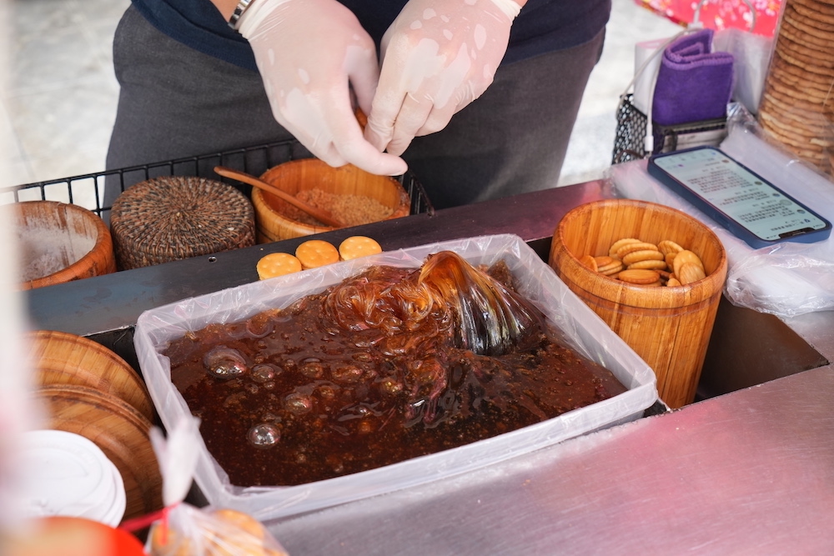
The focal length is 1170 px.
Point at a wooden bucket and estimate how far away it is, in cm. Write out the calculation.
Position in the image: (645, 306)
Edge pixels: (590, 202), (699, 378)
Apparent size = sqrt((699 - 590)^2 + (378 - 202)^2) = 207 px
Physical size: about 17.3 cm
Distance = focal length * physical size / apparent size = 1170 * 17.3 / 207 = 97.8 cm
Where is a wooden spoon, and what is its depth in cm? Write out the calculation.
Position in the image: (281, 194)
Edge pixels: (216, 166), (344, 226)
Apparent size = sqrt((344 - 216)^2 + (226 - 166)^2) = 141 px
Physical size: about 13.9 cm
Distance = focal length * physical size / apparent size = 1170 * 13.9 / 141 = 115.3 cm
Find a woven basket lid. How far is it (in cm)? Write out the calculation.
Position in the image: (178, 221)
Edge pixels: (110, 229), (253, 211)
Apparent size = sqrt((253 - 110)^2 + (229 - 211)^2) = 144 px
Physical size: about 13.4 cm
Distance = focal length * physical size / apparent size = 1170 * 13.4 / 144 = 108.9 cm
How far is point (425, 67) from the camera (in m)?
1.011
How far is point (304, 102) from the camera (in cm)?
101.5
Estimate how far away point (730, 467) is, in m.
0.856
